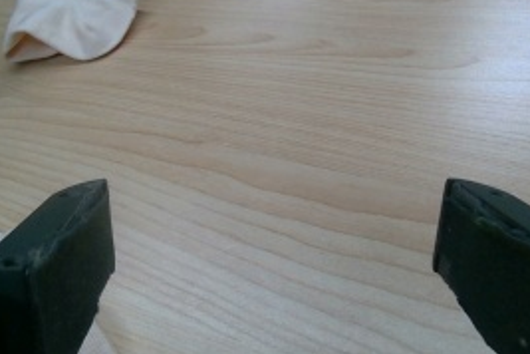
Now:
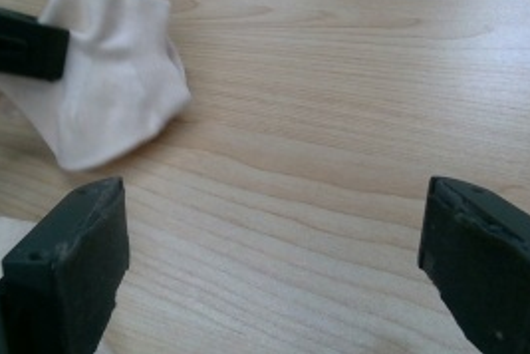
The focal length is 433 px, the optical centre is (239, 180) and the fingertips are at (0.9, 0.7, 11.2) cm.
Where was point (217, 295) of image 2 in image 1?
[215, 304]
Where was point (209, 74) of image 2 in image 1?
[213, 97]
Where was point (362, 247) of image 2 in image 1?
[349, 262]
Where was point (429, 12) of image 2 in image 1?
[421, 43]
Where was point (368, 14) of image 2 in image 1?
[363, 44]
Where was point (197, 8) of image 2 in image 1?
[205, 35]
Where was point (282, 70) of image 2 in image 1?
[282, 95]
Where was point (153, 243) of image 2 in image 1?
[158, 255]
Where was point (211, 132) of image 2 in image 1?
[214, 152]
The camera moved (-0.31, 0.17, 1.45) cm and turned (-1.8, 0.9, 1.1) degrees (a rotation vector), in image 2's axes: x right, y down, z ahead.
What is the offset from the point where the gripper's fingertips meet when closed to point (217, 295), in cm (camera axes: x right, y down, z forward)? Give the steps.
Same point in image 1: (215, 304)
Lens distortion: small
Corrected for the turn = (215, 304) rotated by (1.8, -0.9, -1.1) degrees = (211, 290)
Disparity in x = 211 - 217 = -6 px, too small to triangulate
Depth ≈ 15.4 cm
Right of the camera = (x - centre x) · depth / focal length = (217 - 239) · 15.4 / 433 = -0.8 cm
Down from the camera = (y - centre y) · depth / focal length = (295 - 180) · 15.4 / 433 = 4.1 cm
Offset = (right, down, depth) - fingertips = (-0.8, 4.1, 15.4) - (0.9, 0.7, 11.2) = (-1.7, 3.4, 4.2) cm
Between the fingers? no
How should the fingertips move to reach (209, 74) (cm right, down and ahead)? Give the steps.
Same point in image 1: (213, 97)
Lens distortion: small
Corrected for the turn = (213, 97) rotated by (1.8, -0.9, -1.1) degrees = (204, 83)
Disparity in y = 83 - 74 = 9 px, too small to triangulate
Depth ≈ 22.9 cm
Right of the camera = (x - centre x) · depth / focal length = (209 - 239) · 22.9 / 433 = -1.6 cm
Down from the camera = (y - centre y) · depth / focal length = (74 - 180) · 22.9 / 433 = -5.6 cm
Offset = (right, down, depth) - fingertips = (-1.6, -5.6, 22.9) - (0.9, 0.7, 11.2) = (-2.5, -6.3, 11.7) cm
Between the fingers? no
